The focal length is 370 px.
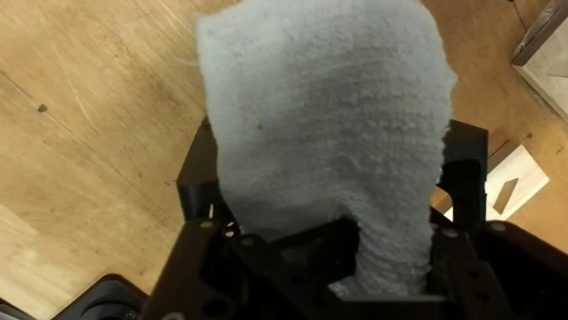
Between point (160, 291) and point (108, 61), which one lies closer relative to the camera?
point (160, 291)

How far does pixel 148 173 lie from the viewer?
280 millimetres

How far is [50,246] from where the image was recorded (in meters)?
0.289

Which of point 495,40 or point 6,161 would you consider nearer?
point 6,161

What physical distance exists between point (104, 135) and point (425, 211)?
0.225 meters

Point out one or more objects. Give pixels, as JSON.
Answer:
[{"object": "towel", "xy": [325, 105]}]

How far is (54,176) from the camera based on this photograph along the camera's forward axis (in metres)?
0.270

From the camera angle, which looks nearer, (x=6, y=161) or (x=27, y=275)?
(x=6, y=161)

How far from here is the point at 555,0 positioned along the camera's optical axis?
10.79 inches

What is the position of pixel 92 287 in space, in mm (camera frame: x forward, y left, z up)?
(305, 159, -106)

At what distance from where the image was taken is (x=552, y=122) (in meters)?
0.319

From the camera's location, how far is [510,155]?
0.309m

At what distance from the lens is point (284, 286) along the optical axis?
0.091m

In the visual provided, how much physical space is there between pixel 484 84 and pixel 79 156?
314 mm

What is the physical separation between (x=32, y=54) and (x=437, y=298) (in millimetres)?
268

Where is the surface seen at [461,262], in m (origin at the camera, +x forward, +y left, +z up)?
(0.105, -0.050, -0.029)

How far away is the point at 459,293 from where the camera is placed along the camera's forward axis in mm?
91

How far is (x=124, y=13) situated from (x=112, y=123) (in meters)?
0.075
